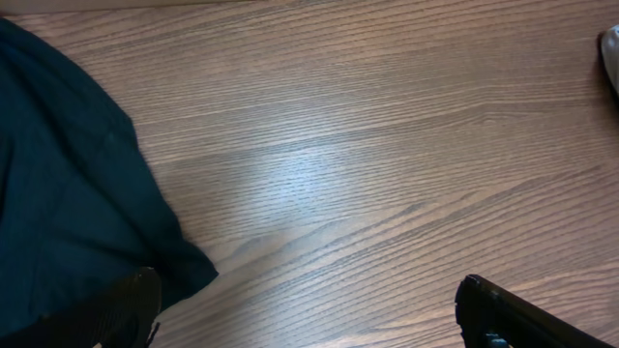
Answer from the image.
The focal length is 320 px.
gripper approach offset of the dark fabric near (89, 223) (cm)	16
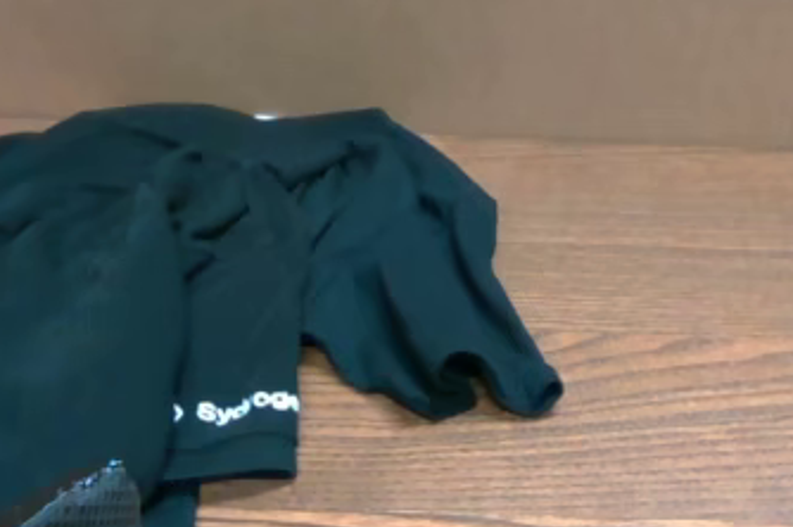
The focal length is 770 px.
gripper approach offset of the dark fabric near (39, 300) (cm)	25
